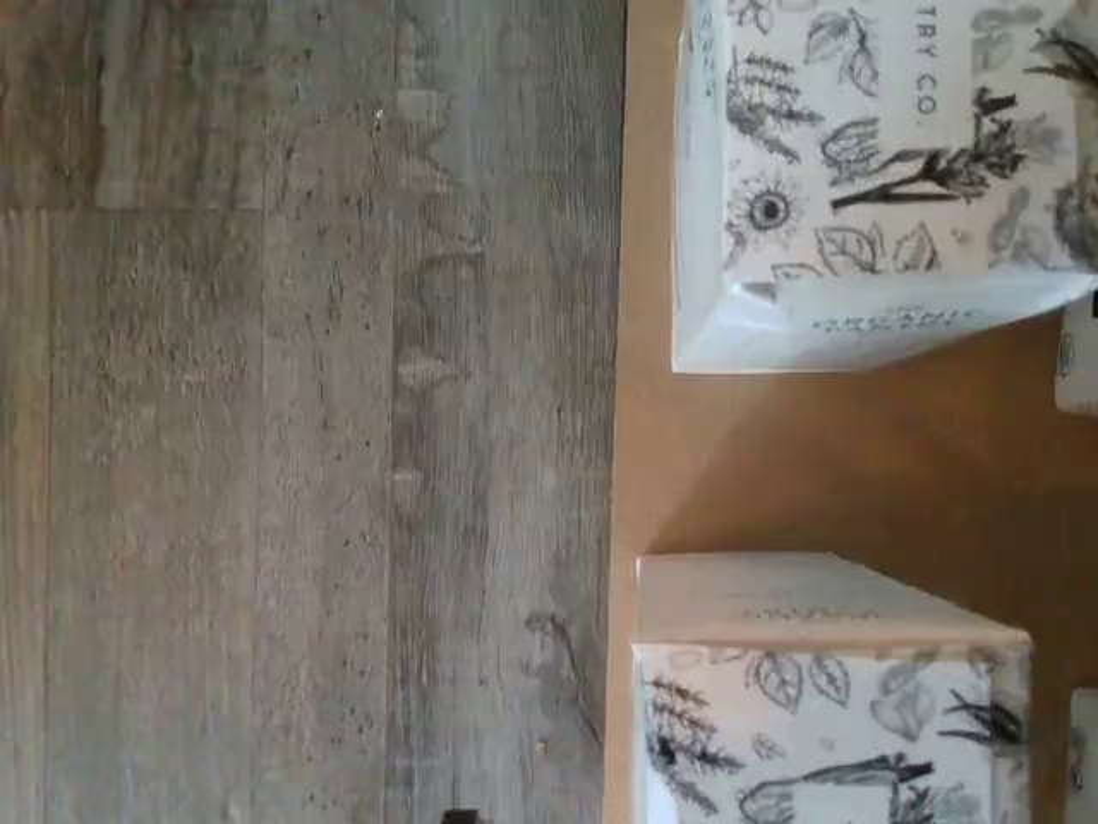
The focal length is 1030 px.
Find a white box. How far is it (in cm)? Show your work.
Position in the image: (814, 690)
Opposite edges: (635, 688), (1028, 688)
Size in pixels = 1028 - 635 = 393 px
Actual size ~ 6.2 cm
Distance from the camera = focal length * actual size / size in pixels = 1030 * 6.2 / 393 = 16.2 cm
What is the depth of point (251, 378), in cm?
43.1
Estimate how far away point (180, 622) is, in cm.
43.0
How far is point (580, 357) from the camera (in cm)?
42.8
